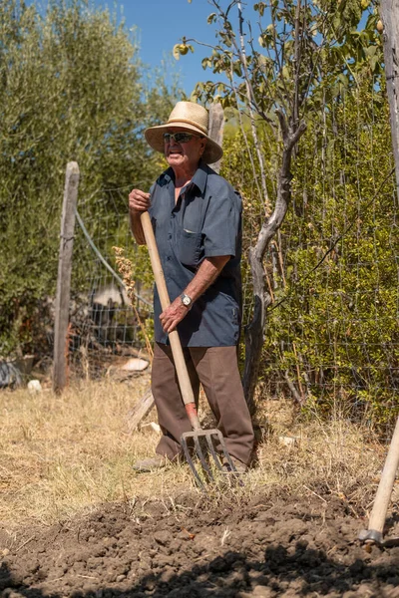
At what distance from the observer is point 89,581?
3.14m

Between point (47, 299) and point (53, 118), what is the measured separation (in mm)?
2488

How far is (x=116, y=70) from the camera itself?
11.7 metres

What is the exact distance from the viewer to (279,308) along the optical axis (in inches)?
215

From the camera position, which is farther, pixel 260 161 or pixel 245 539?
pixel 260 161

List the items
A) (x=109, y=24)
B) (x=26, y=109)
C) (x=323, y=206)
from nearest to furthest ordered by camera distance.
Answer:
(x=323, y=206) → (x=26, y=109) → (x=109, y=24)

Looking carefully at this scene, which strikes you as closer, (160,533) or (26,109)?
(160,533)

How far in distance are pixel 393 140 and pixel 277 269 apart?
88.6 inches

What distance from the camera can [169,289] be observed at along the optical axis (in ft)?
15.2

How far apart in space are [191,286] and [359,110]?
2.00 metres

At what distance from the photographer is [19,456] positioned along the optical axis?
539cm

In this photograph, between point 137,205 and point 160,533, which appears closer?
point 160,533

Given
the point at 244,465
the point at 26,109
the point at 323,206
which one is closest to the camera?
the point at 244,465

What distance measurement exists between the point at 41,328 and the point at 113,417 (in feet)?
13.5

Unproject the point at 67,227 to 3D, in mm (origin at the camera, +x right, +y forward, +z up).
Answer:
(-1411, 7910, 761)

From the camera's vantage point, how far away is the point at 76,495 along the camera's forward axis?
4305mm

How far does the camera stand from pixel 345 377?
5.18m

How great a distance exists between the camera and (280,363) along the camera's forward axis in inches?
213

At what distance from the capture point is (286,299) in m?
5.36

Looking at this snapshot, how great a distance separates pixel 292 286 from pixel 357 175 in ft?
3.02

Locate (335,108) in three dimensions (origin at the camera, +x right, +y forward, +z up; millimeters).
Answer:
(997, 5430, 1399)

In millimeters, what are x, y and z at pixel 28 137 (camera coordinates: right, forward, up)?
(-2236, 9688, 2119)

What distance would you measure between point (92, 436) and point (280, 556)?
2.97 meters
